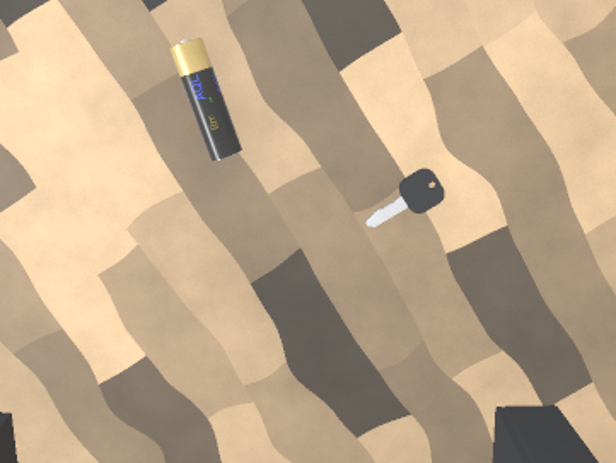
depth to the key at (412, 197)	35 centimetres
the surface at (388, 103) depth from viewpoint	34 centimetres
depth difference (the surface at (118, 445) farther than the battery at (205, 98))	9 centimetres
